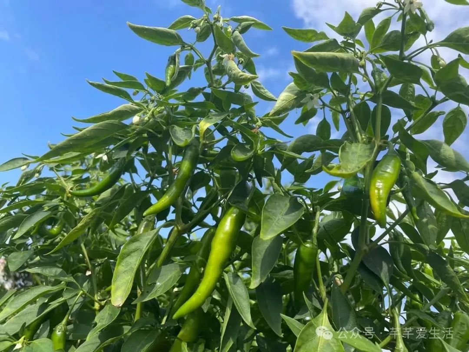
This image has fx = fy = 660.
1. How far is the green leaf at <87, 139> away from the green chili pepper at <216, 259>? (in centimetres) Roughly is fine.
19 centimeters
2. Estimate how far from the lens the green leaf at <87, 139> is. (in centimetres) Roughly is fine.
71 centimeters
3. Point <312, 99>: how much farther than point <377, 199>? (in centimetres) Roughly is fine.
13 centimeters
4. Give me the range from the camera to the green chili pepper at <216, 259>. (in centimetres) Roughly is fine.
69 centimeters
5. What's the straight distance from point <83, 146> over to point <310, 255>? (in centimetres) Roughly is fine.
27 centimeters
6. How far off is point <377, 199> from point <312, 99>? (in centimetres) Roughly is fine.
18 centimeters
